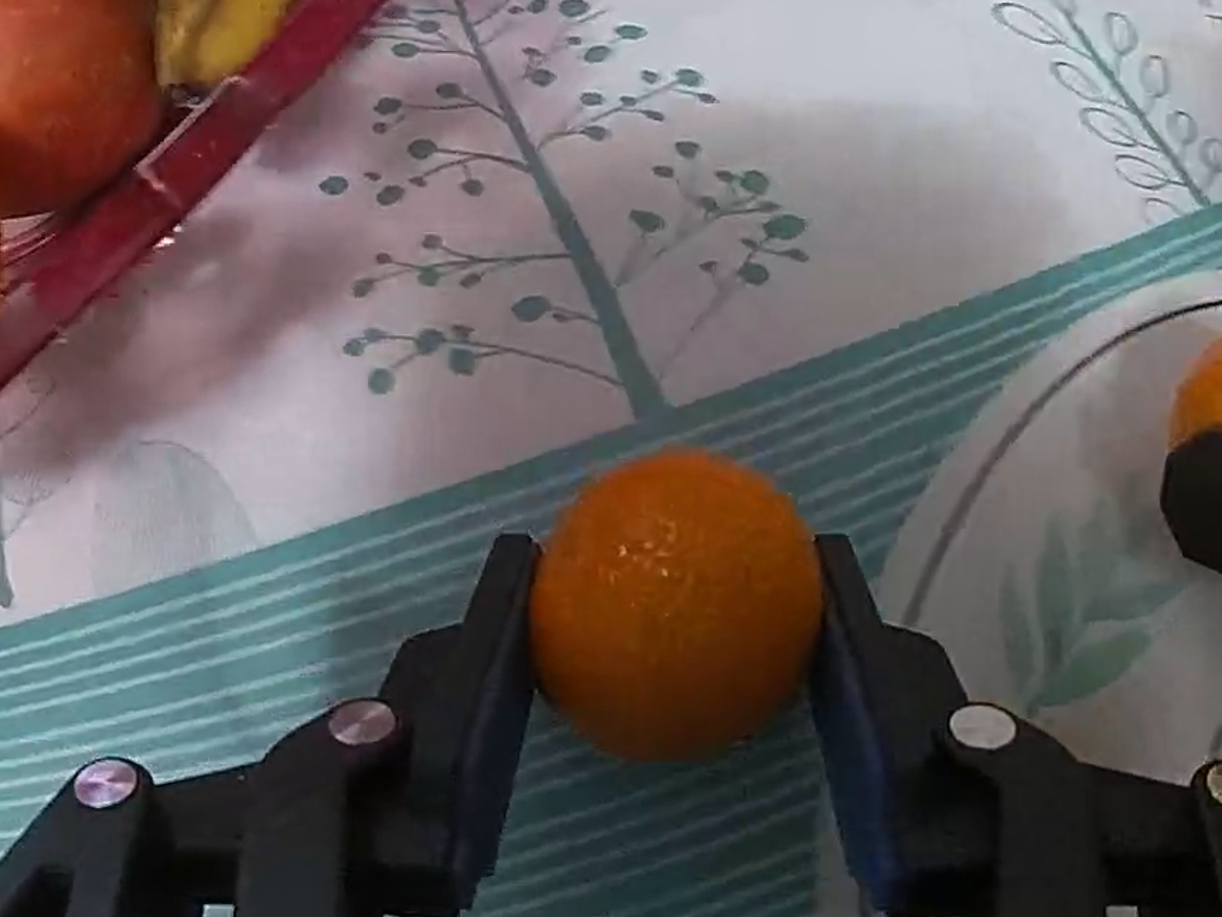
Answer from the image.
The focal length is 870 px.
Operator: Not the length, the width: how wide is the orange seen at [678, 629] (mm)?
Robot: 34
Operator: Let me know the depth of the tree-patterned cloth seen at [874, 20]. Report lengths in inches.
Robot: 7.1
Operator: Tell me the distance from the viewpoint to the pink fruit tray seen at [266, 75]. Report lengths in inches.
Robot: 3.4
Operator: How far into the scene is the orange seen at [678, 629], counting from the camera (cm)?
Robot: 9.2
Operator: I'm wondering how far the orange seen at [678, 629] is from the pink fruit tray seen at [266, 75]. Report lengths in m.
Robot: 0.076
